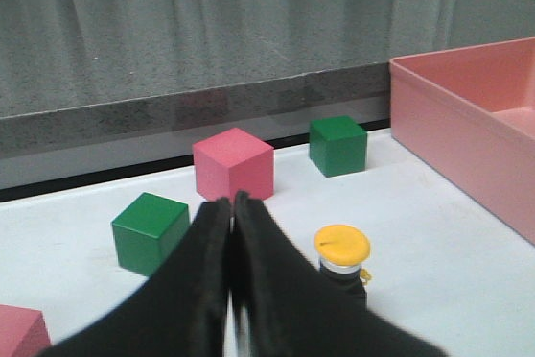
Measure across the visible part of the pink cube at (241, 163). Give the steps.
Physical size ≈ 8.1 cm
Endpoints: (195, 166), (272, 162)
Size in the image = √((272 − 195)² + (166 − 162)²) = 77 px
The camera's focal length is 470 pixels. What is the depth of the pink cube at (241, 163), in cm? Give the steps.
Distance = focal length × physical size ÷ size in the image = 470 × 8.1 ÷ 77 = 49.4 cm
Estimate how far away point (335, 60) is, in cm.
58.2
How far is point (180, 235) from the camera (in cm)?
40.9
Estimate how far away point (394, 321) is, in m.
0.354
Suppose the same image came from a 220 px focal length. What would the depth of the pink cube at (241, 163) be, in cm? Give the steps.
Distance = focal length × physical size ÷ size in the image = 220 × 8.1 ÷ 77 = 23.1 cm
